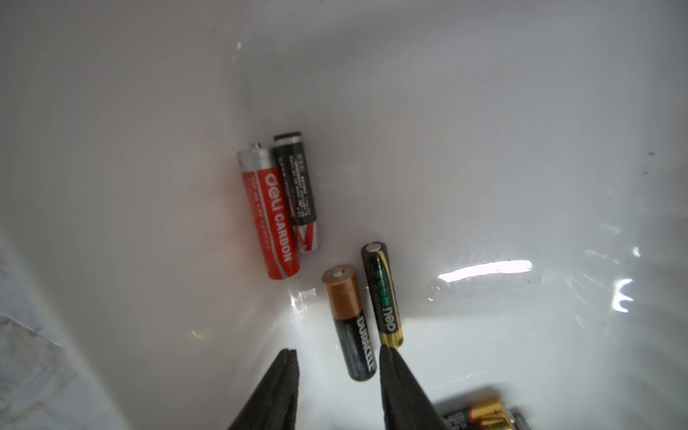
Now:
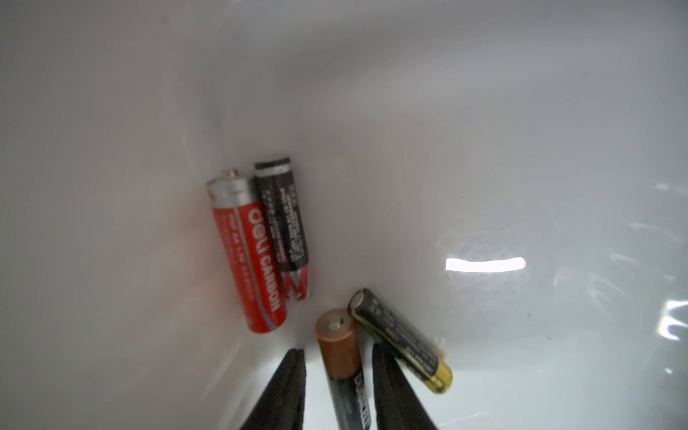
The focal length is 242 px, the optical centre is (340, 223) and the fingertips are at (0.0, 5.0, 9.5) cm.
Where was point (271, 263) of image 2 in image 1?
[284, 220]
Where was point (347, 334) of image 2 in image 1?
[346, 279]
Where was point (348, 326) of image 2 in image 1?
[348, 274]
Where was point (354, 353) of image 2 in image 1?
[355, 298]
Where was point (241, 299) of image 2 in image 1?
[261, 249]
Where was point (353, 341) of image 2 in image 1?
[353, 288]
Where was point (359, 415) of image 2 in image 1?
[364, 356]
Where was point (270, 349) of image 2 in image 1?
[286, 299]
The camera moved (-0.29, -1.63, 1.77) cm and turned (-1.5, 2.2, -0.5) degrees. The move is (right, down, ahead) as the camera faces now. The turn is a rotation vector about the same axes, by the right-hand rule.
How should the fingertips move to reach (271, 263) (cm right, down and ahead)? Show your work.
In image 1: (284, 220)
Lens distortion: small
Corrected for the turn = (284, 220) rotated by (1.5, -2.2, 0.5) degrees = (274, 213)
Parallax in y = 213 − 263 = -50 px
Pixels from centre = 213 − 223 = -10 px
Depth = (focal length × move down − pixels from centre × move ahead) / parallax = (242 × (-1.63) − (-10) × 1.77) / (-50) = (-394.46 − (-17.7)) / (-50) = -376.76 / (-50) = 7.5 cm
Right of the camera = (x − centre x) × depth / focal length = (271 − 340) × 7.5 / 242 = -2.1 cm
Down from the camera = (y − centre y) × depth / focal length = (263 − 223) × 7.5 / 242 = 1.2 cm
Offset = (right, down, depth) − fingertips = (-2.1, 1.2, 7.5) − (0.0, 5.0, 9.5) = (-2.1, -3.8, -2.0) cm
Between the fingers? no
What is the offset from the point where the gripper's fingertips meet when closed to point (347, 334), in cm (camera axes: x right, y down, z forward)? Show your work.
In image 1: (346, 279)
Lens distortion: small
Corrected for the turn = (346, 279) rotated by (1.5, -2.2, 0.5) degrees = (336, 272)
Parallax in y = 272 − 334 = -62 px
Pixels from centre = 272 − 223 = 49 px
Depth = (focal length × move down − pixels from centre × move ahead) / parallax = (242 × (-1.63) − 49 × 1.77) / (-62) = (-394.46 − 86.73) / (-62) = -481.19 / (-62) = 7.8 cm
Right of the camera ≈ 0.2 cm
Down from the camera ≈ 3.3 cm
Offset = (right, down, depth) − fingertips = (0.2, 3.3, 7.8) − (0.0, 5.0, 9.5) = (0.2, -1.7, -1.7) cm
Between the fingers? no
